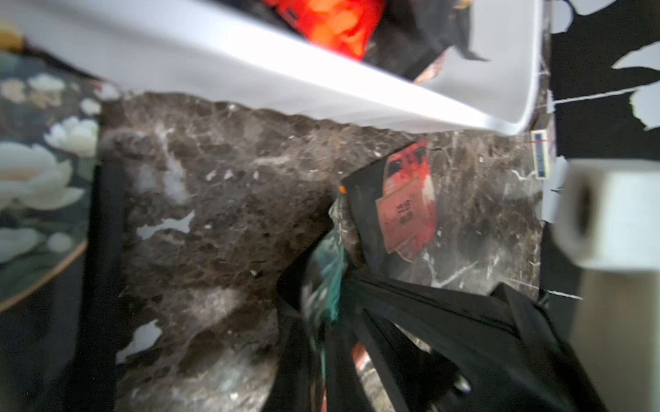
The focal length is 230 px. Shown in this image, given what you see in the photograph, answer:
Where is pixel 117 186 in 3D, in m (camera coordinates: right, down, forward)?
(-0.061, -0.004, 0.069)

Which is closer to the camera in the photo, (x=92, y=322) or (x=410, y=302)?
(x=92, y=322)

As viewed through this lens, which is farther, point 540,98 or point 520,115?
point 540,98

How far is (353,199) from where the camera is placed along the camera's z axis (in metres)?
0.140

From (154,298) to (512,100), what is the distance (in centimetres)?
20.1

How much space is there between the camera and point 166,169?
84mm

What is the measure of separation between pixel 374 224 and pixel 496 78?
0.117 metres

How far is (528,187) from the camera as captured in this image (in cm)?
38.7

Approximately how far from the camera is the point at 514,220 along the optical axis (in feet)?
1.142

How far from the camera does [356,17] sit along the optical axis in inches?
3.77

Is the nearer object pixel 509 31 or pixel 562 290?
pixel 509 31

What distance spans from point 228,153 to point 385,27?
9.7cm

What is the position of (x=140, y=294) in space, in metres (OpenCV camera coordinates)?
(-0.064, 0.031, 0.081)

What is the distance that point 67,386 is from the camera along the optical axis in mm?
61

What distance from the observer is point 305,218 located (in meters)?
0.122

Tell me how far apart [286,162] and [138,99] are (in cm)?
5.9

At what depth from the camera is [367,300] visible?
101 millimetres

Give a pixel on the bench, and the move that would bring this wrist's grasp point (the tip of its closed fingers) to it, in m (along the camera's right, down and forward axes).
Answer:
(232, 213), offset (-0.039, -0.045, 0.004)
